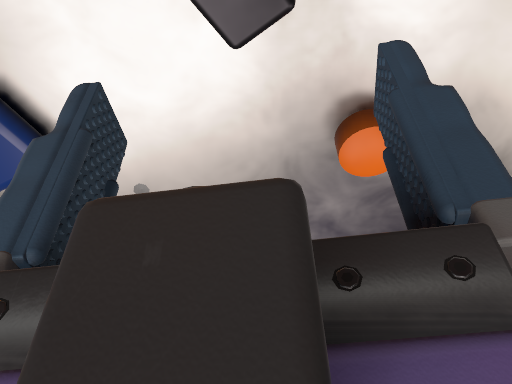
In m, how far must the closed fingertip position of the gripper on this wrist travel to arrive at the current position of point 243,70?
0.19

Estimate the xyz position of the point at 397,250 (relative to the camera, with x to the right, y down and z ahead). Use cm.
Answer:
(2.4, 1.0, 7.2)

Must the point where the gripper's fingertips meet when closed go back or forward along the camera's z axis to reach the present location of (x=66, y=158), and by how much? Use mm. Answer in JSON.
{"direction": "back", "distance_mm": 34}

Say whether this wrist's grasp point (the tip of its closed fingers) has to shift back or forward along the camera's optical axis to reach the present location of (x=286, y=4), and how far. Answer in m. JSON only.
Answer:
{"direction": "forward", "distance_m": 0.094}

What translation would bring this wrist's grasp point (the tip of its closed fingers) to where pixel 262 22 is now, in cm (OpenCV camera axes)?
(0.9, -6.7, 10.1)

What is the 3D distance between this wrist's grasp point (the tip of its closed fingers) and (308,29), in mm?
183

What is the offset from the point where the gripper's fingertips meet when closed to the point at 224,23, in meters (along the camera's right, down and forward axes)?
(-0.014, -0.067, 0.101)

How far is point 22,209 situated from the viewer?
0.11m

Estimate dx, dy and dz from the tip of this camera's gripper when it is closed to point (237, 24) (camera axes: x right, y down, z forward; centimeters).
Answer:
(-0.6, -6.6, 10.2)

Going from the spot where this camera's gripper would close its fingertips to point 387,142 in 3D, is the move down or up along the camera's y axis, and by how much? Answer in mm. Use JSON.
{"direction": "down", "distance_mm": 18}

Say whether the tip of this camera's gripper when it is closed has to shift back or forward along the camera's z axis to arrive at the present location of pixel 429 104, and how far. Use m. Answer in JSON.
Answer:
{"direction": "back", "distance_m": 0.042}

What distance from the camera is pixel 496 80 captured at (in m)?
0.34

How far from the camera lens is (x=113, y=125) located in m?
0.15

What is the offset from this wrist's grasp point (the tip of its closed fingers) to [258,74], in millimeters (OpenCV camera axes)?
(7, -58, 182)

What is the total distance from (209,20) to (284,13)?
1.77 inches

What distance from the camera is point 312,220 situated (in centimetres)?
46.7

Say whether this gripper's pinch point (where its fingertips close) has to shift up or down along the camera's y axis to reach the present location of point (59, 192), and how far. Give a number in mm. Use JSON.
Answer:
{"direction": "down", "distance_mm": 35}

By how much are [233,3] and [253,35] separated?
0.90 inches

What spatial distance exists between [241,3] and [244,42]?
24mm

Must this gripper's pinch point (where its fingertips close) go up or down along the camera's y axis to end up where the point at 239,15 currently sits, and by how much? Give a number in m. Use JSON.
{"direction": "up", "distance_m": 0.070}
